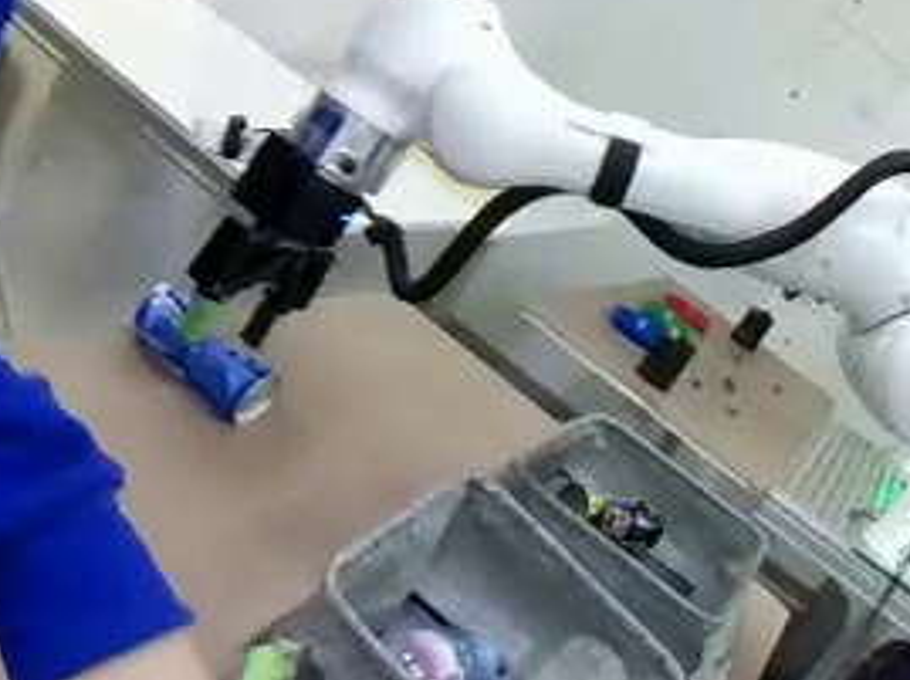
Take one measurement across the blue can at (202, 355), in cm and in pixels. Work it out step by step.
Physical span ~ 13.3 cm
Opposite edges: (143, 305), (266, 410)
Span in pixels = sqrt((266 - 143)**2 + (410 - 305)**2) = 162 px
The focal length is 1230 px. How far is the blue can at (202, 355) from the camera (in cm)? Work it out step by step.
Depth = focal length * physical span / span in pixels = 1230 * 13.3 / 162 = 101.0 cm
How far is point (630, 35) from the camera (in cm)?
340.9
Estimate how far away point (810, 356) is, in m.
3.410
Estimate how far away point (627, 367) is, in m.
2.304
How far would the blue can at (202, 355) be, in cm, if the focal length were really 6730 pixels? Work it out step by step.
Depth = focal length * physical span / span in pixels = 6730 * 13.3 / 162 = 552.5 cm
